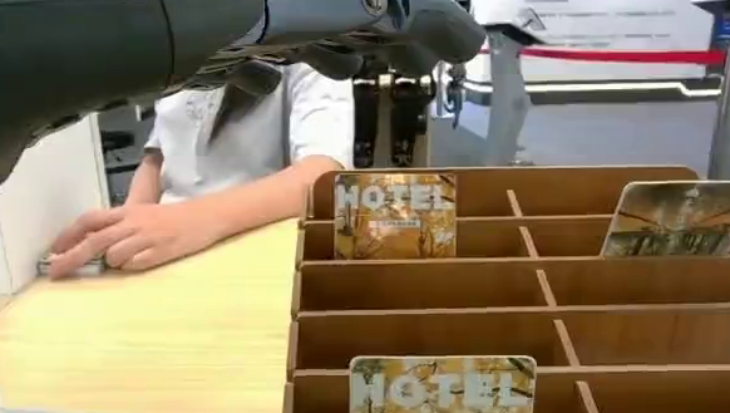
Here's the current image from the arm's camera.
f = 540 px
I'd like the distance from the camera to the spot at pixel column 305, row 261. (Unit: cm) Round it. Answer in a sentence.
In camera coordinates, the spot at pixel column 305, row 261 has a depth of 23 cm.
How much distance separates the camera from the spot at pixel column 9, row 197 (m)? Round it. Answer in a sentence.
The estimated depth of the spot at pixel column 9, row 197 from the camera is 0.43 m.
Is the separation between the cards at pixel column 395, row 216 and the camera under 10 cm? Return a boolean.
False
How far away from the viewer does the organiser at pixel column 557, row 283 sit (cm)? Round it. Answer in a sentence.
Seen from the camera, the organiser at pixel column 557, row 283 lies at a depth of 23 cm.
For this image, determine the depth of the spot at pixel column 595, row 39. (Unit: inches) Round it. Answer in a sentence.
The spot at pixel column 595, row 39 has a depth from the camera of 204 in.
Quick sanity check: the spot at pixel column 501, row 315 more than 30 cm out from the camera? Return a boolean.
False
